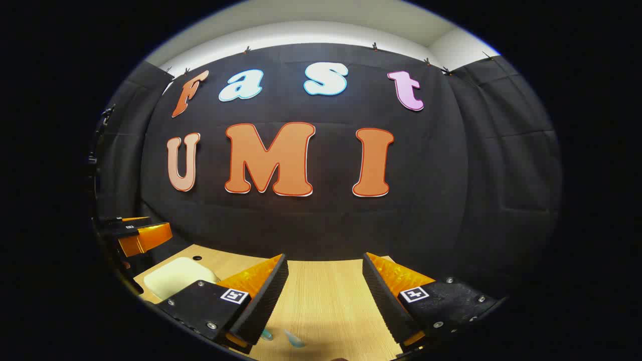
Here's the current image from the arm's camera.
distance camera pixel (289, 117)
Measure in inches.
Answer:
About 22.3 in
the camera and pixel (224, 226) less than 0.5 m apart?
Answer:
No
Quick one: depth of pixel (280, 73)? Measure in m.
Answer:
About 0.533 m
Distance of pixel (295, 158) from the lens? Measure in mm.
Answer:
About 584 mm
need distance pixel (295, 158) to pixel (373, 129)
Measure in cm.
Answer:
About 33.9 cm
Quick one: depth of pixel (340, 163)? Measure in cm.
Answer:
About 60.4 cm
